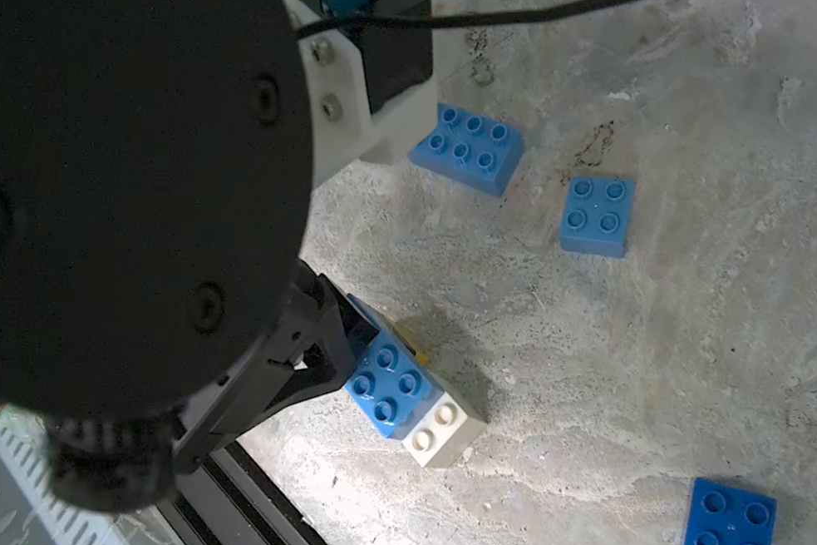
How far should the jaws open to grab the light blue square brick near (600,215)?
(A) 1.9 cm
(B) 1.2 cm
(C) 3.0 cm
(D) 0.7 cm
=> C
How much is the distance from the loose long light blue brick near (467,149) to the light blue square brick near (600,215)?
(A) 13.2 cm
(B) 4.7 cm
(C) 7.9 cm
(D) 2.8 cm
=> C
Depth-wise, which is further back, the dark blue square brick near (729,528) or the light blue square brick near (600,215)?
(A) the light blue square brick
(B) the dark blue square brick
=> A
